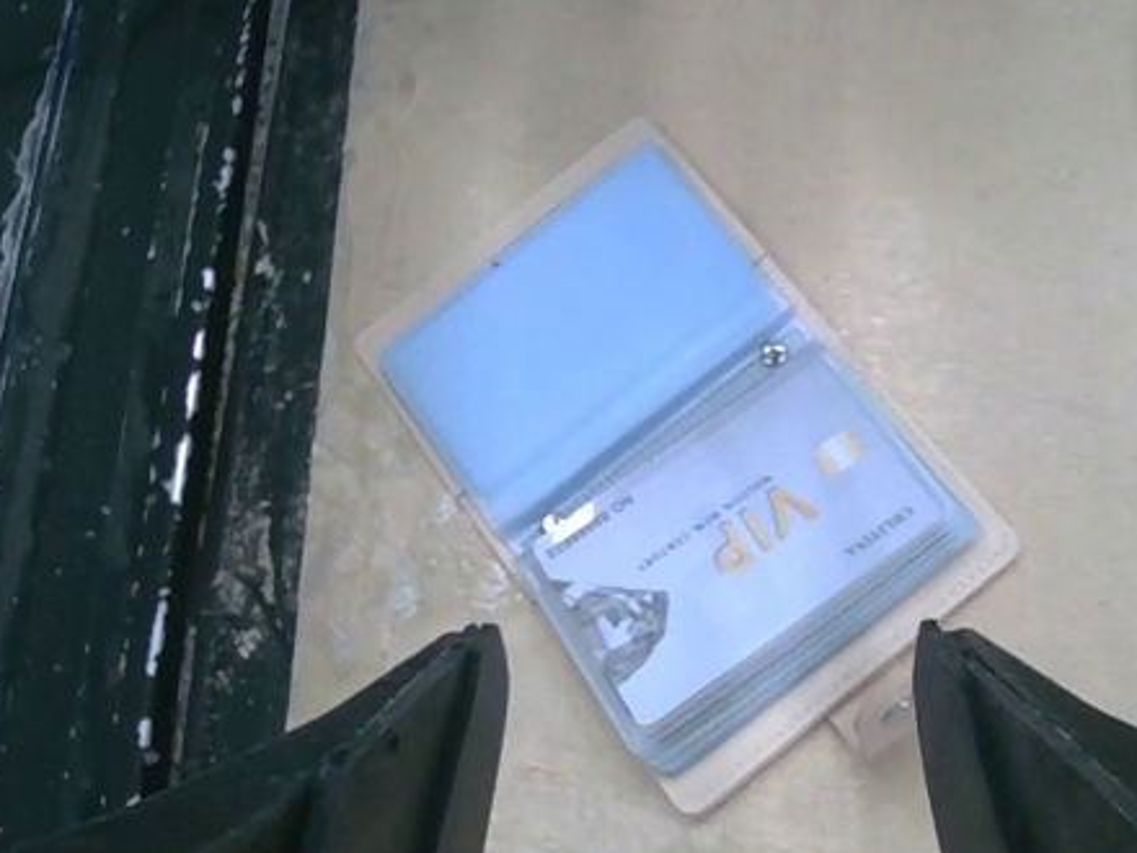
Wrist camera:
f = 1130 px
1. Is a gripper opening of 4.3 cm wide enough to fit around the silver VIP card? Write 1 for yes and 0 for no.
0
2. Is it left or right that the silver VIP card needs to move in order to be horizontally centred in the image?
left
